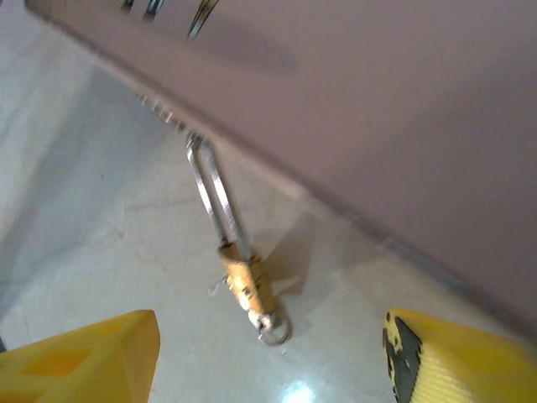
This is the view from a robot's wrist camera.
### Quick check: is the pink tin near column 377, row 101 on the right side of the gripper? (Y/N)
Y.

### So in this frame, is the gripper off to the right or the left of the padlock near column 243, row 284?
right

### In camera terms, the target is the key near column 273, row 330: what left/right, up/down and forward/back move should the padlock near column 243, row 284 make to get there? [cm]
1.3 to the right, 2.3 down and 0.6 forward

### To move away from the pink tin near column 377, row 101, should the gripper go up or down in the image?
down

